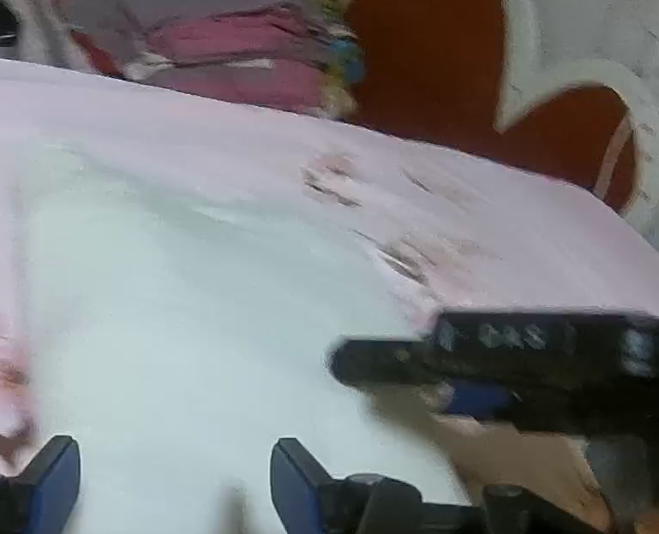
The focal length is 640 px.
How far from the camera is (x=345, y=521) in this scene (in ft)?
0.35

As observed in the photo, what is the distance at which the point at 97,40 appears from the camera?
1290 mm

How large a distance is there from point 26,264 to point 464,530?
8.94 inches

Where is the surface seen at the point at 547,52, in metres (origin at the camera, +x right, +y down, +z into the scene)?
(0.471, -0.439, 1.216)

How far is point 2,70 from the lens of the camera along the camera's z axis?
0.41 metres

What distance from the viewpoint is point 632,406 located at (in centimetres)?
21.1

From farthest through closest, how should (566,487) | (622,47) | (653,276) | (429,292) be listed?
(622,47)
(653,276)
(429,292)
(566,487)

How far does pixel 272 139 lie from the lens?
51.5 centimetres

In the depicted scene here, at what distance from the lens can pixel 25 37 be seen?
1.19 metres

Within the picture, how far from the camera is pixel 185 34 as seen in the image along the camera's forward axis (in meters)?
1.23

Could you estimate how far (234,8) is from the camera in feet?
4.24

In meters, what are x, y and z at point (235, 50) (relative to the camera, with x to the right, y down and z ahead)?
(-0.182, -0.452, 1.260)

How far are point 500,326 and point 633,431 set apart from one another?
0.256 ft

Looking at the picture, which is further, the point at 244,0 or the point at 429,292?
the point at 244,0

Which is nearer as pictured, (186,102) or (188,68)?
(186,102)

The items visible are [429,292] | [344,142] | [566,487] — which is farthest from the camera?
[344,142]

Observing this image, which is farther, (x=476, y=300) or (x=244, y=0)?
(x=244, y=0)

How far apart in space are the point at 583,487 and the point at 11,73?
1.579 feet

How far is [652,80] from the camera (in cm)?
103.3

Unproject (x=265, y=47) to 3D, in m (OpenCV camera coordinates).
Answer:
(-0.122, -0.467, 1.289)

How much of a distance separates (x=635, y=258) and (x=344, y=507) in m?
0.80

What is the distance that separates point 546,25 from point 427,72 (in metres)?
0.30

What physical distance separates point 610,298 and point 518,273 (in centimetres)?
15.6
